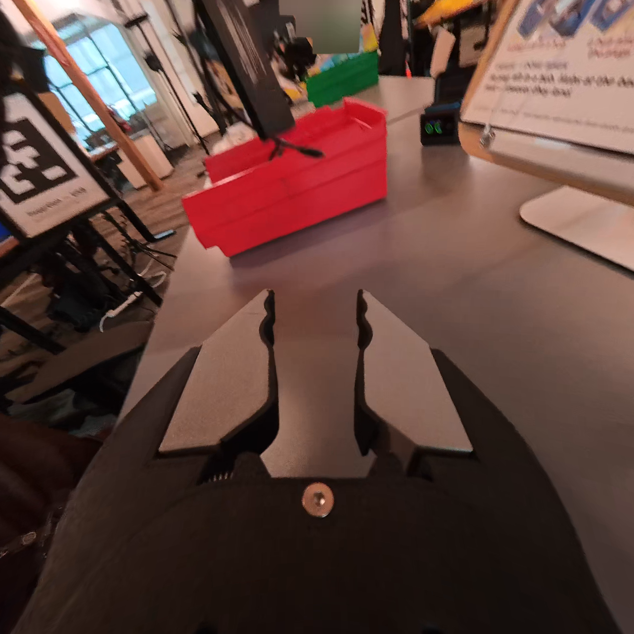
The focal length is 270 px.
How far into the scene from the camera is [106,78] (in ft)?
16.392

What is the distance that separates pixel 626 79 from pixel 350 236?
246 mm

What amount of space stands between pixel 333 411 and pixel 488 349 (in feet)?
0.401

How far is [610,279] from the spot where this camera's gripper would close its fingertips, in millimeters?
228

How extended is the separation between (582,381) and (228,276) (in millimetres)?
378

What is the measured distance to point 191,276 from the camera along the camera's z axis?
1.376ft

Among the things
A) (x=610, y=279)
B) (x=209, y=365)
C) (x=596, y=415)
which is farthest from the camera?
(x=610, y=279)

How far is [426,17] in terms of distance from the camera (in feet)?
10.454

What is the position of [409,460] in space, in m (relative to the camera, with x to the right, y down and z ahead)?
(0.022, 0.034, 0.064)

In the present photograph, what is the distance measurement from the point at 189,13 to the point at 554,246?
612.5 centimetres

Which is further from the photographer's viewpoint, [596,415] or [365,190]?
[365,190]

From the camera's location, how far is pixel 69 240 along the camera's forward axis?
8.267ft

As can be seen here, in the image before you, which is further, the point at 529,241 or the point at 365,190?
the point at 365,190

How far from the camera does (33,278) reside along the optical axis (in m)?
3.413

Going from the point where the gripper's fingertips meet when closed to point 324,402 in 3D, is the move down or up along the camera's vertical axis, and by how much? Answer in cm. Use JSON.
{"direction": "down", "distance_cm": 8.0}

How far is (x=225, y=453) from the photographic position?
63mm

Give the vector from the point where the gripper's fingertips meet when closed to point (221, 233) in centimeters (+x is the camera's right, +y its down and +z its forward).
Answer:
(-13.8, -10.6, 23.3)

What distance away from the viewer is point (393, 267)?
0.288 m

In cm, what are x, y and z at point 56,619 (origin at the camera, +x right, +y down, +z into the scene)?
(-3.9, 4.5, 4.0)

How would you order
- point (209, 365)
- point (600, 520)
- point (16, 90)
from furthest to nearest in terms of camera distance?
point (16, 90) → point (600, 520) → point (209, 365)

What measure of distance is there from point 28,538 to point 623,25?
23.70 inches

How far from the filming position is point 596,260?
0.713 ft

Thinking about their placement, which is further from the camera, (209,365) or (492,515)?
(209,365)

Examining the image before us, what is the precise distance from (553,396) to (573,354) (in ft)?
0.117

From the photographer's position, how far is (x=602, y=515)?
0.124m

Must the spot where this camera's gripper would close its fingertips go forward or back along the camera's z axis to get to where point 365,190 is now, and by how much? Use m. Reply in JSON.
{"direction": "forward", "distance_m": 0.226}

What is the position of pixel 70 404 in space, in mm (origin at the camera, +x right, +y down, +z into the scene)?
(-1418, 500, 1528)
